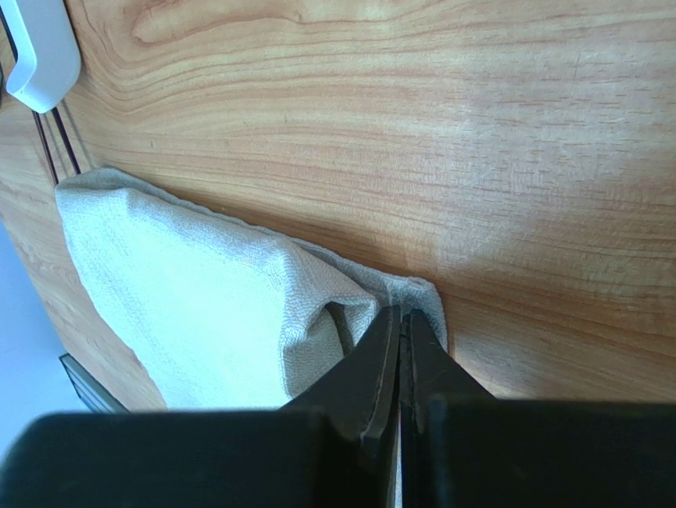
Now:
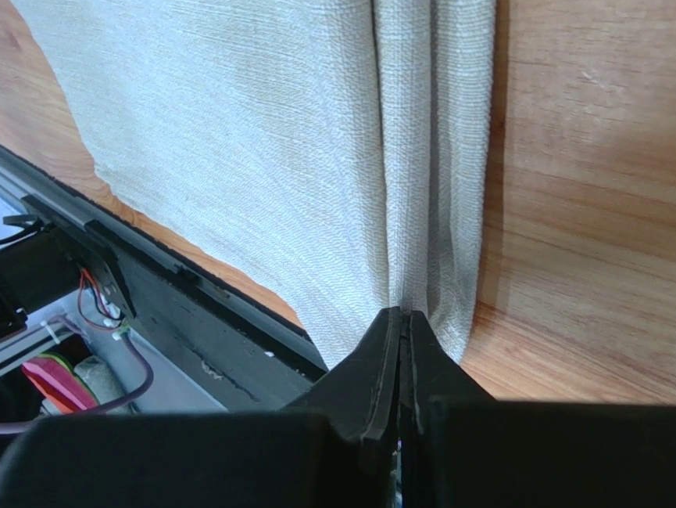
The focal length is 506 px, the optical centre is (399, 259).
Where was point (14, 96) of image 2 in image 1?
[124, 377]
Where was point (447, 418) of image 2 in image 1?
on the gripper
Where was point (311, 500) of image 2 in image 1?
on the gripper
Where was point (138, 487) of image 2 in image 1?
on the gripper
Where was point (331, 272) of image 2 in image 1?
out of view
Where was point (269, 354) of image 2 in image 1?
out of view
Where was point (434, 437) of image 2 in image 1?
on the gripper
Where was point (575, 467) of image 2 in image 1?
on the gripper
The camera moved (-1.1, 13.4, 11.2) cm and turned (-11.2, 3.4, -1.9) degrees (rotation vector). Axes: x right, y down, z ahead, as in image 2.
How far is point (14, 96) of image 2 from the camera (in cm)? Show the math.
Match in image 1: (124, 377)
Lens distortion: small
Corrected for the turn = (124, 377) rotated by (11.2, -3.4, 1.9) degrees = (89, 269)
Parallax in y = 269 - 96 = 173 px
Pixels from centre = 269 - 259 = 10 px
Depth = (focal length · move down - pixels from centre · move ahead) / parallax = (506 · 13.4 - 10 · 11.2) / 173 = (6780.4 - 112) / 173 = 6668.4 / 173 = 38.5 cm
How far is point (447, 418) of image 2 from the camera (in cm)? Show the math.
Match in image 1: it moves with the camera, so can't triangulate
Depth by eye ≈ 3.4 cm
